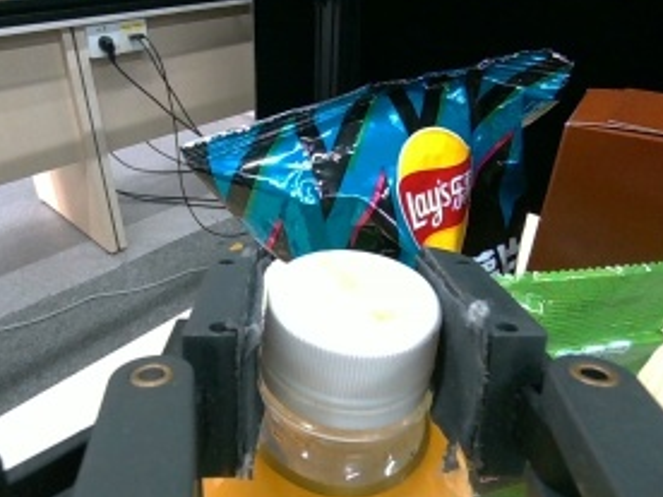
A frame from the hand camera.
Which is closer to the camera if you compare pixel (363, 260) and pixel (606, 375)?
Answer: Pixel (606, 375).
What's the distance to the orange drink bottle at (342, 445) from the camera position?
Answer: Roughly 0.073 m.
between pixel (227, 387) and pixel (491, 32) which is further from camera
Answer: Pixel (491, 32).
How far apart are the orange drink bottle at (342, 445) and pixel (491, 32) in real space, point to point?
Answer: Roughly 1.198 m.
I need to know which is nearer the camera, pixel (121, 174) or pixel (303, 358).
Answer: Pixel (303, 358).
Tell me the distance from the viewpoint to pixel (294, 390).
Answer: Roughly 0.073 m.
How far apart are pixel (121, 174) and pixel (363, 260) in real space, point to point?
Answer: Roughly 2.117 m.
